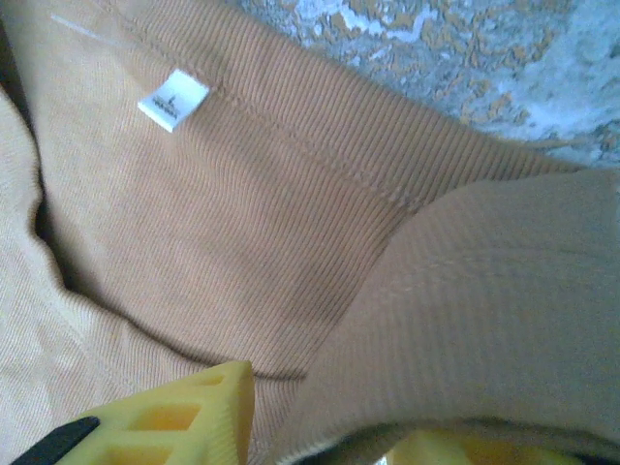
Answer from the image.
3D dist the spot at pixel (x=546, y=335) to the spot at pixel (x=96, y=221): 5.8 inches.
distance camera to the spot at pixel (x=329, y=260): 4.1 inches.
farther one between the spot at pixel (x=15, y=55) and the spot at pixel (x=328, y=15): The spot at pixel (x=15, y=55).
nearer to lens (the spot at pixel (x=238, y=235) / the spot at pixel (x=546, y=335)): The spot at pixel (x=546, y=335).
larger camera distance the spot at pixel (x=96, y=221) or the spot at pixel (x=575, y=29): The spot at pixel (x=96, y=221).
